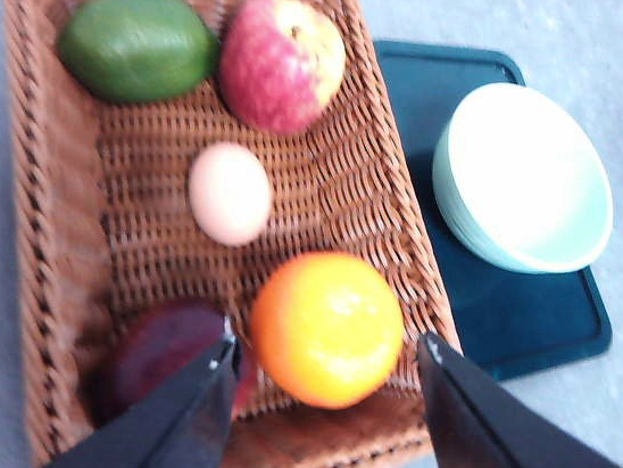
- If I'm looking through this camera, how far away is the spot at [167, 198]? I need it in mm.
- Depth: 297 millimeters.
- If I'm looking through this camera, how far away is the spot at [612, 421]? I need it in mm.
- Depth: 377 millimeters.
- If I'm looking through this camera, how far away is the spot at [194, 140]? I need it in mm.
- Depth: 315 millimeters.
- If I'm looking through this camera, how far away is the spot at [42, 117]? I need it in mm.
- Depth: 234 millimeters.
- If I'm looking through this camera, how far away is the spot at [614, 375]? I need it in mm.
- Depth: 392 millimeters.
